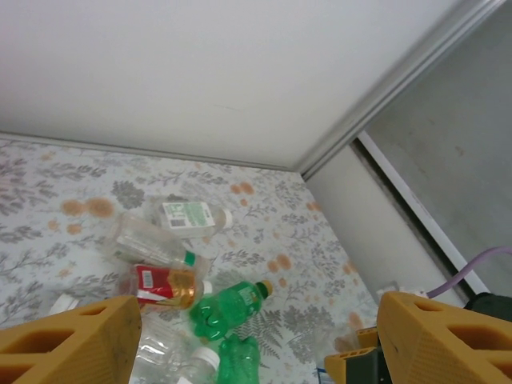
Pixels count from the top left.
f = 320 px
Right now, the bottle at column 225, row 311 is 40 centimeters from the gripper tips.
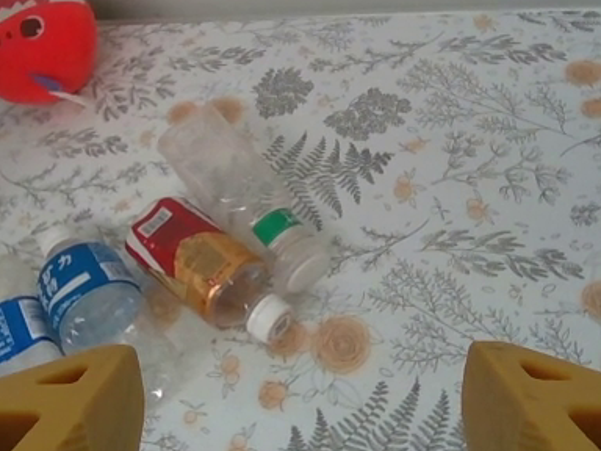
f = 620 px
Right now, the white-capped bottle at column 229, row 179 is 38 centimeters from the gripper tips.
